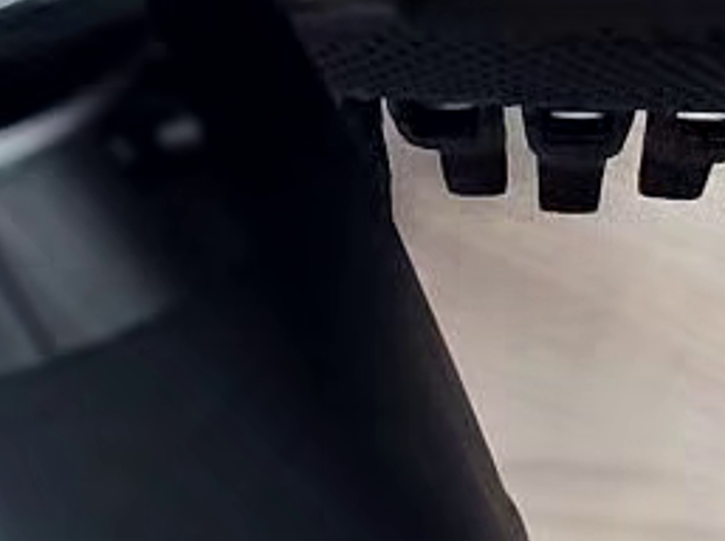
Prompt: Distance of point (376, 263) from the lens?
[A] 123mm
[B] 265mm
[C] 27mm
[D] 57mm
Response: D

Prompt: camera to point (466, 94) distance pls
[A] 117mm
[B] 174mm
[C] 53mm
[D] 78mm
Response: D

Prompt: Point (715, 536) — depth?
[A] 307mm
[B] 675mm
Response: A

Prompt: Find the depth of point (613, 142).
[A] 97mm
[B] 163mm
Response: B

Prompt: Give me the range from the camera to point (528, 362).
[A] 270mm
[B] 168mm
[C] 435mm
Response: A

